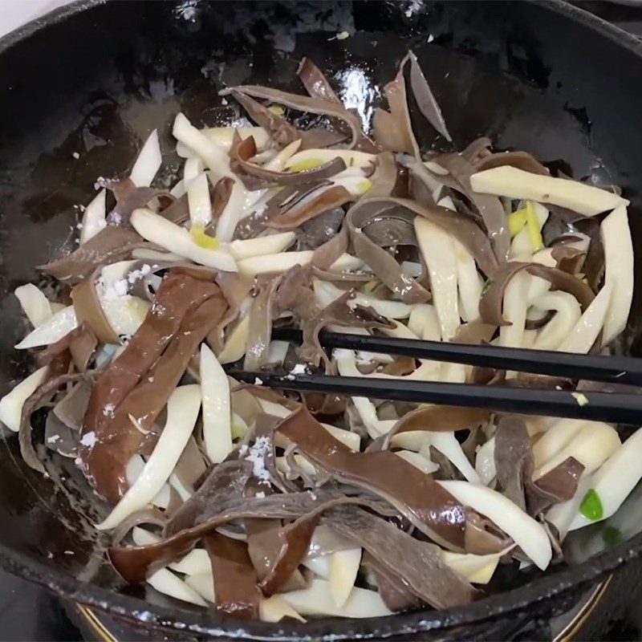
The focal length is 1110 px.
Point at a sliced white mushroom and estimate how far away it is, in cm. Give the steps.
Location: (546, 189)
Edges: (470, 176), (627, 204)
Apparent span = √((627 - 470)² + (204 - 176)²) = 159 px
Physical span ≈ 6.3 cm
Distance = focal length × physical span / apparent span = 1110 × 6.3 / 159 = 44.0 cm
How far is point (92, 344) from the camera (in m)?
0.424
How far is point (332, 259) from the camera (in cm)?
44.9
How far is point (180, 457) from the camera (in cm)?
40.3
